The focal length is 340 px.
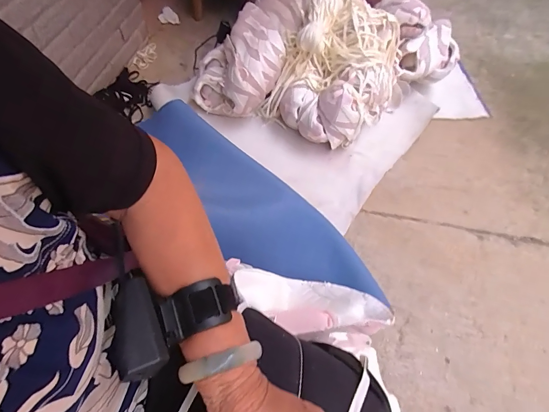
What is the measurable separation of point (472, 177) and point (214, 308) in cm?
104.4

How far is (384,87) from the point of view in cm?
104.4

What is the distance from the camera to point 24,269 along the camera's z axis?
0.186 m

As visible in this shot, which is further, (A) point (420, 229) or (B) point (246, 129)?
(B) point (246, 129)

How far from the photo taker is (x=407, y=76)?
115.7 cm

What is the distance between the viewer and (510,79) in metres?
1.459

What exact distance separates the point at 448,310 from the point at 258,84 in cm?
78.0

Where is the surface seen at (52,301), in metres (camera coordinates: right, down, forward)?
(-0.145, 0.062, 0.213)

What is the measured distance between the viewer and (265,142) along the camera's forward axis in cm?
109.3

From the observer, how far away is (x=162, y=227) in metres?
0.276

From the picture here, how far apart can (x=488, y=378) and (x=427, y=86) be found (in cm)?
94.2

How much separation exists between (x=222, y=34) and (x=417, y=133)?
73.6 cm

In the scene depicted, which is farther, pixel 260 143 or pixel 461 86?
pixel 461 86

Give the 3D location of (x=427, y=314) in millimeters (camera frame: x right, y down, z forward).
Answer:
(353, 253, 836)

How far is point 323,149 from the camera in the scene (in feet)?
3.569

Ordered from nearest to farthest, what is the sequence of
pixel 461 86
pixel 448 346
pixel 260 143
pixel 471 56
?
pixel 448 346
pixel 260 143
pixel 461 86
pixel 471 56

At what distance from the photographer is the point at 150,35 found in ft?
4.484

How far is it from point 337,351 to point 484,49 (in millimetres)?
1668

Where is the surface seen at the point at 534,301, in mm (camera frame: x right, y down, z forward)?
(615, 226, 870)

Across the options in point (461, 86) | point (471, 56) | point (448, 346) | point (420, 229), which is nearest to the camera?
point (448, 346)

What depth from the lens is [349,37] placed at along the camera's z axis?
1.013 metres

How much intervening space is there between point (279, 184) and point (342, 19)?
1.759 feet

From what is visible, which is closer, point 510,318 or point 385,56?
point 510,318
